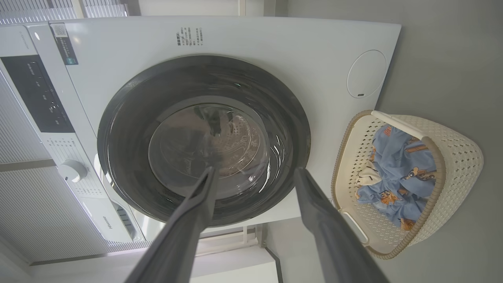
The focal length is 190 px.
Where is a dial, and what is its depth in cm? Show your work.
Pixel: (72, 170)
Opposite edges: (65, 160), (79, 180)
Size in the image = sqrt((79 - 65)^2 + (180 - 160)^2) = 24 px
True size ≈ 5.4 cm
Distance from the camera = focal length * true size / size in the image = 190 * 5.4 / 24 = 42.8 cm
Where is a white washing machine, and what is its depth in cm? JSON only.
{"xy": [161, 96], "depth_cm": 36.1}
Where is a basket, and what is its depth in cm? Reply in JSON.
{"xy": [456, 152], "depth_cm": 28.3}
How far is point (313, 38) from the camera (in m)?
0.396
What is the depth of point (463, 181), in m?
0.299
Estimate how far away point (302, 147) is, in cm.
48.2
